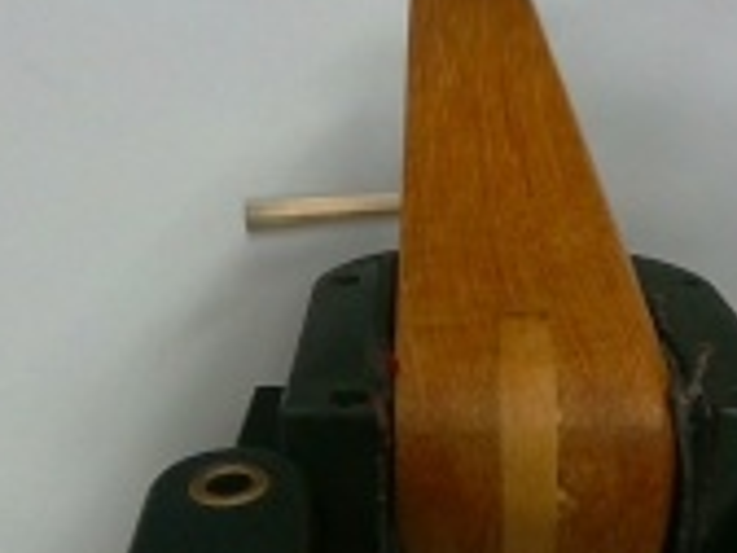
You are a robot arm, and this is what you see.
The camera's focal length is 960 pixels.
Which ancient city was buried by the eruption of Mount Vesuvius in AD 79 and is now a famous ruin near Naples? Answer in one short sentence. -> The city was Pompeii.
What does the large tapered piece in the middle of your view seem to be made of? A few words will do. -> Wood with visible grain
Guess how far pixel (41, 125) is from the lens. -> 321 millimeters
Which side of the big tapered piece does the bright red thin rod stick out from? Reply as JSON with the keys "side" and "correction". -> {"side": "left", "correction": "The thin rod is pale tan, not bright red."}
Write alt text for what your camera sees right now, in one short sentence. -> A tapered brown piece between dark gripper parts, with a thin pale rod poking out behind it against a plain light grey surface.
